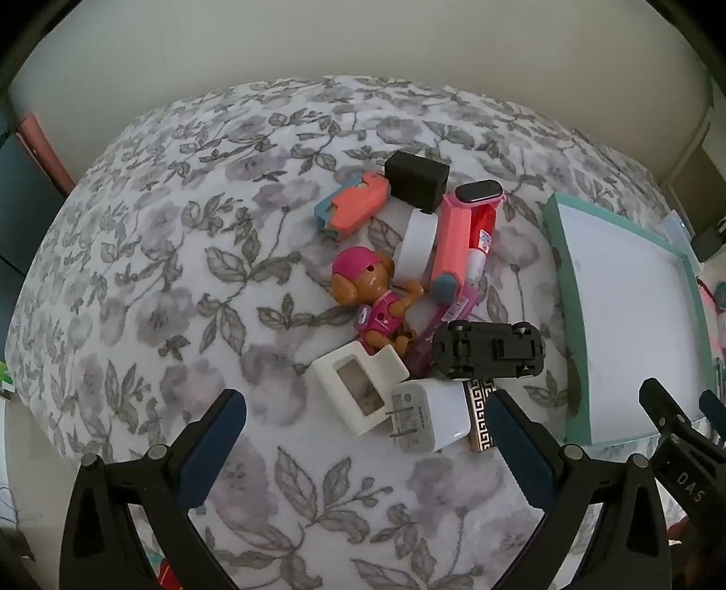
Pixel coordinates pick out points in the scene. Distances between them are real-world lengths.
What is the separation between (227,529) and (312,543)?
6.4 cm

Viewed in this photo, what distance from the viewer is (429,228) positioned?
17.7 cm

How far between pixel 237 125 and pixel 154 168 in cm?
14.5

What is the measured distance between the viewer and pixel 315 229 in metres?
0.236

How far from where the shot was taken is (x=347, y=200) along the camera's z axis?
0.732 ft

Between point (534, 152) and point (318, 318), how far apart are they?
0.322m

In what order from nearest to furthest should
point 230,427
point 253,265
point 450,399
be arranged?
point 230,427 → point 450,399 → point 253,265

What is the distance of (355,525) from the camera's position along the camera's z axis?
13.7cm

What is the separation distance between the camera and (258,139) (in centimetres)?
30.7

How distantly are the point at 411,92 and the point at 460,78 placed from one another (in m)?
0.111

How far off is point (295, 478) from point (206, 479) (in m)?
0.108

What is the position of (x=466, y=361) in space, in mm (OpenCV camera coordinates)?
(57, 37, 146)

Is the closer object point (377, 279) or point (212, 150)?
point (377, 279)

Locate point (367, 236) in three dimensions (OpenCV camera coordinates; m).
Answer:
(0.004, -0.048, 0.230)

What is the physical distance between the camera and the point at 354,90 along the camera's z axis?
357 mm

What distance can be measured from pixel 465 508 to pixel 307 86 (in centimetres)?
57.1

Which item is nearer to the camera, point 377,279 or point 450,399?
point 450,399

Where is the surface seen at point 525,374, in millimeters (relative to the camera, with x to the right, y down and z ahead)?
(96, 46, 142)

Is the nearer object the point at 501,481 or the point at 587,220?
the point at 501,481

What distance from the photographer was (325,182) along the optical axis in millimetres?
261

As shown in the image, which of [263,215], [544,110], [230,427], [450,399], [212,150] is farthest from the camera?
[544,110]

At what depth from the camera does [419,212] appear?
0.189 m

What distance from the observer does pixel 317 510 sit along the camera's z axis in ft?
0.468
